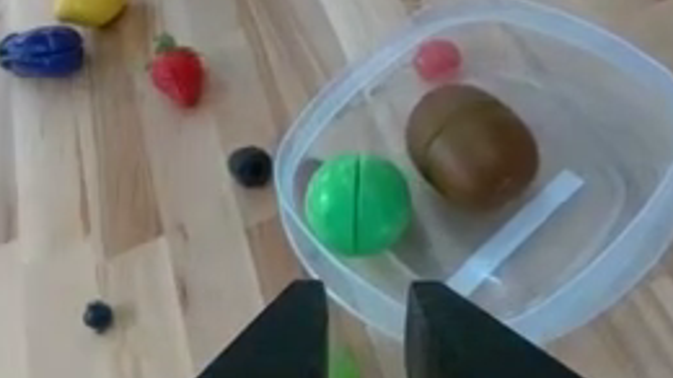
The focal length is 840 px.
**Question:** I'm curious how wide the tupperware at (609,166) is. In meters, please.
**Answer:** Around 0.197 m.

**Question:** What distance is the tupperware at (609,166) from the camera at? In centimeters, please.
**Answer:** Around 39.9 cm.

